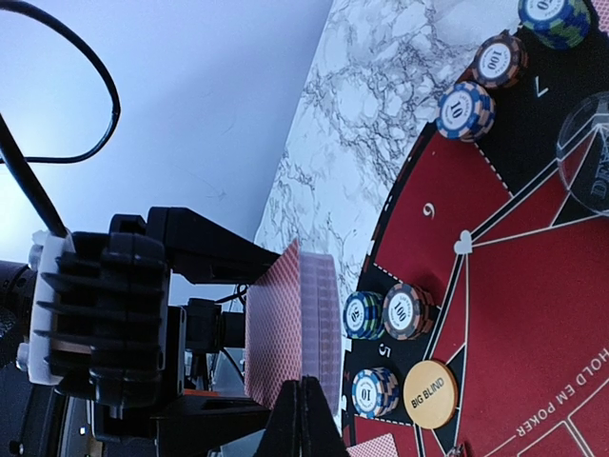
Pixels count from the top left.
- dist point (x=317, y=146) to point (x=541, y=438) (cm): 41.1
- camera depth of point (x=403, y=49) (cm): 28.2
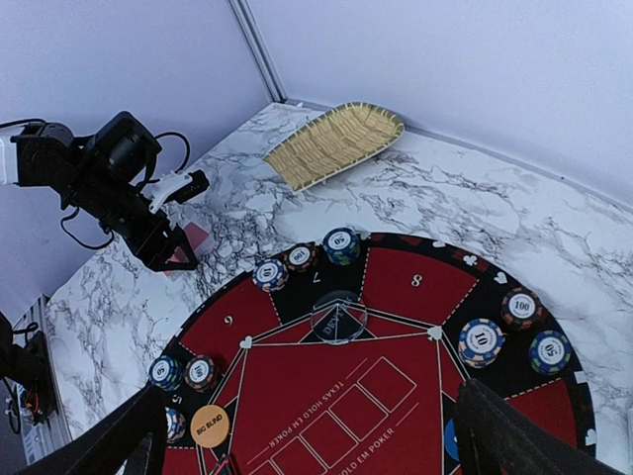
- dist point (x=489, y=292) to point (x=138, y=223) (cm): 42.1
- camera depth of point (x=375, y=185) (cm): 47.4
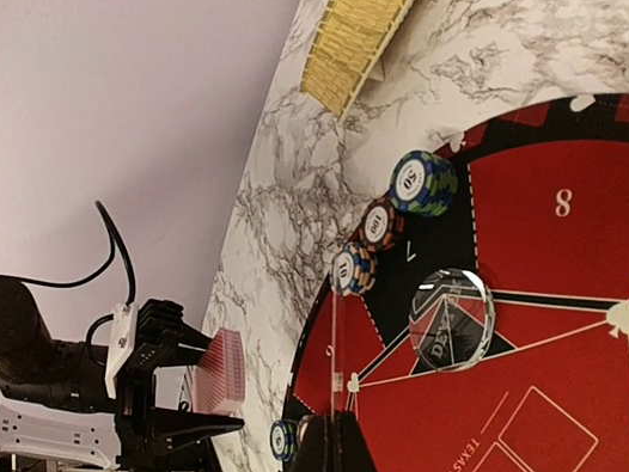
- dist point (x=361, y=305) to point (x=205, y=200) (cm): 45.0
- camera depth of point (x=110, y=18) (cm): 53.2
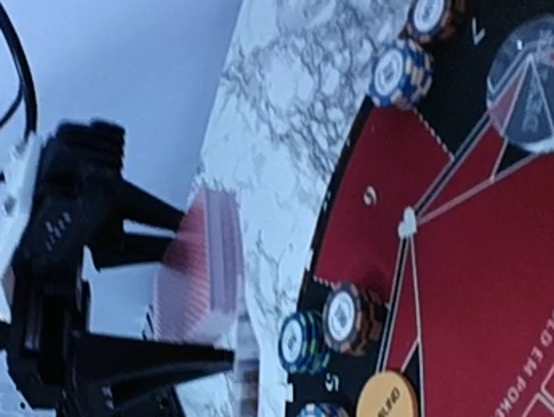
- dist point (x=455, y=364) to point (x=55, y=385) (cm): 17.9
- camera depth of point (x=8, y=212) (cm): 17.6
